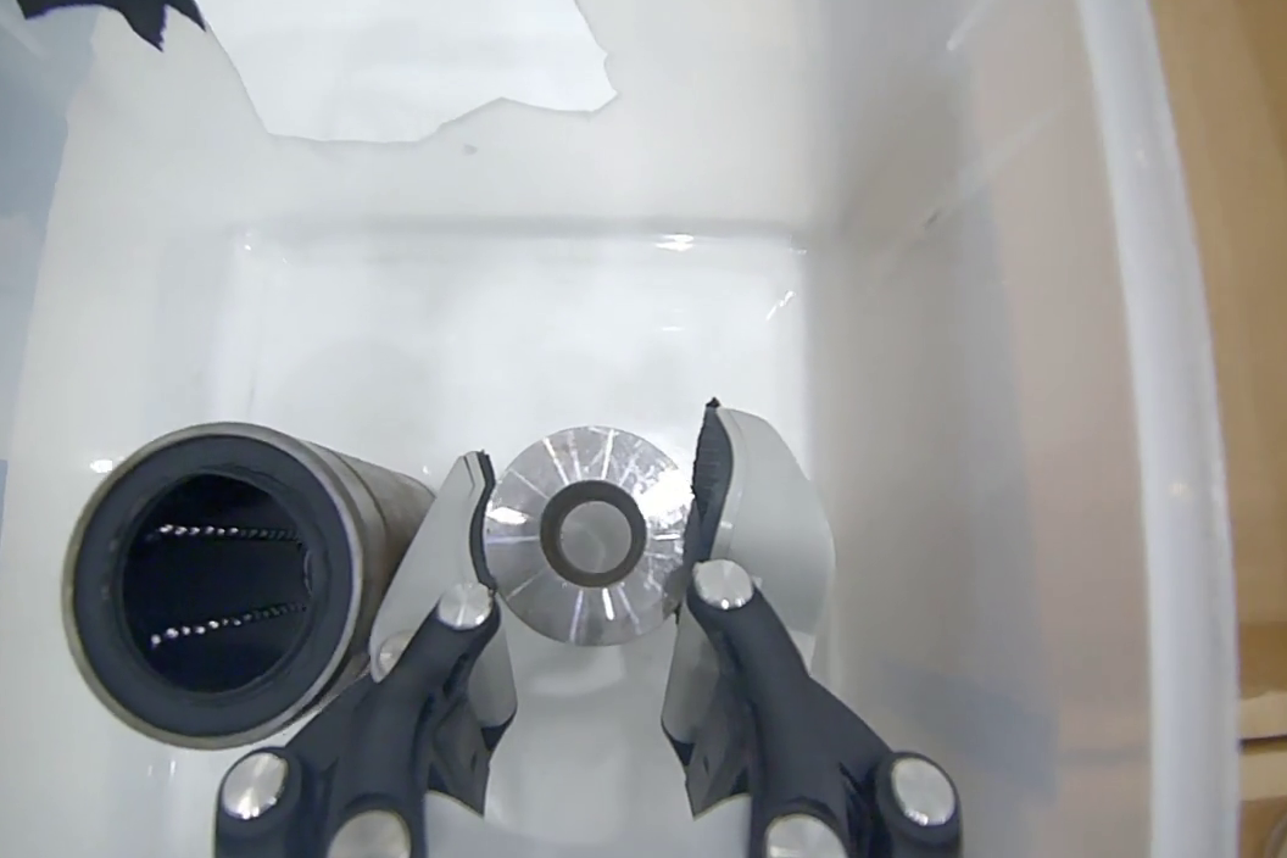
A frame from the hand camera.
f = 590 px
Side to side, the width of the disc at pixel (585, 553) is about 3.8 cm.
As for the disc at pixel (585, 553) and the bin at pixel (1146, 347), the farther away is the disc.
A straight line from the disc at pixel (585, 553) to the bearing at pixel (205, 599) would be 7.0 cm long.
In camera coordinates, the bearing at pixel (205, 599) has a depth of 10.5 cm.
